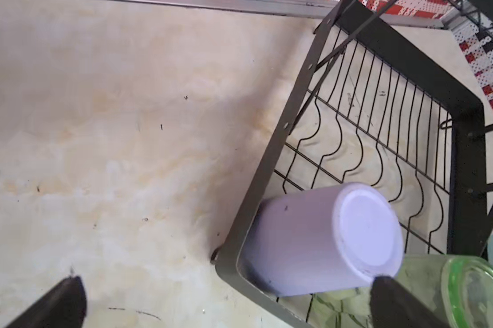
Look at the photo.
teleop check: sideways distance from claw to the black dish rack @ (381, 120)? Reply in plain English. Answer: It's 24.6cm right.
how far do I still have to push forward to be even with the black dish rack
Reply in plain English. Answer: 35.6cm from the fingertips.
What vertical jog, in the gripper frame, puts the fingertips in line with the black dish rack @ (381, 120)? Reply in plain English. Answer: The gripper should go 11.7cm down.
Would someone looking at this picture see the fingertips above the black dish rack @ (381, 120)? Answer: No.
